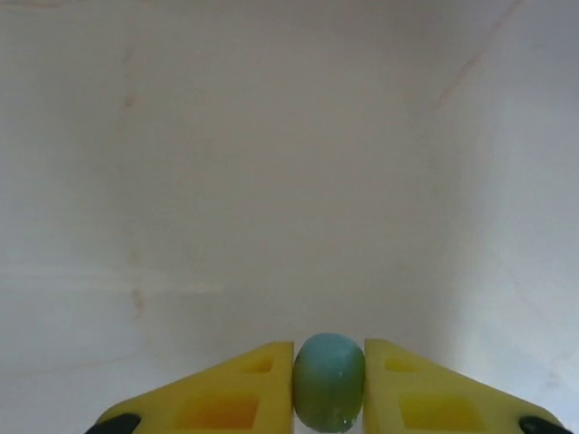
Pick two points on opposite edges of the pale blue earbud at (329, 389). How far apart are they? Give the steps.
Physical size ≈ 1.8 cm
Edge pixels: (329, 333), (329, 432)
Apparent size = 432 - 333 = 99 px
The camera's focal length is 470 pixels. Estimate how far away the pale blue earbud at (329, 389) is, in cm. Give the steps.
Depth = focal length * physical size / apparent size = 470 * 1.8 / 99 = 8.5 cm
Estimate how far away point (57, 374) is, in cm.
17.6
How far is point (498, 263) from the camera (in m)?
0.237
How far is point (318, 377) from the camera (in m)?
0.083
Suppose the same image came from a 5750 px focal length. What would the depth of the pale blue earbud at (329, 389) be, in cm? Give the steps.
Depth = focal length * physical size / apparent size = 5750 * 1.8 / 99 = 104.5 cm
